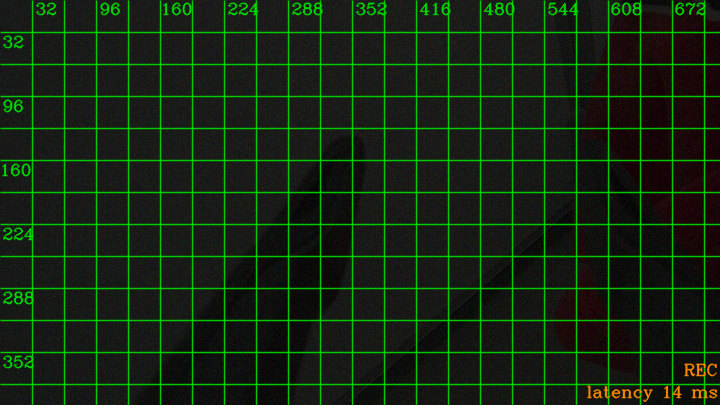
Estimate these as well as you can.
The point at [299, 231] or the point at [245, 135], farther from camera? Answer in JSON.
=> {"result": "point at [245, 135]"}
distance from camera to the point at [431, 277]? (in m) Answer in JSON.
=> {"result_m": 0.756}
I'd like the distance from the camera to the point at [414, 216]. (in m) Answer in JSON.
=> {"result_m": 0.702}
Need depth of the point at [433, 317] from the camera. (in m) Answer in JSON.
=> {"result_m": 0.787}
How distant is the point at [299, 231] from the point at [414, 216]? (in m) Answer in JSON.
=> {"result_m": 0.624}
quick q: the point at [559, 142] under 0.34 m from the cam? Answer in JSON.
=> {"result": false}
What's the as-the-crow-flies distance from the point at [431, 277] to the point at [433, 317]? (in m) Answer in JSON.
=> {"result_m": 0.069}
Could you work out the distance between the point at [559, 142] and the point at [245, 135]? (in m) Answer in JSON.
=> {"result_m": 0.498}
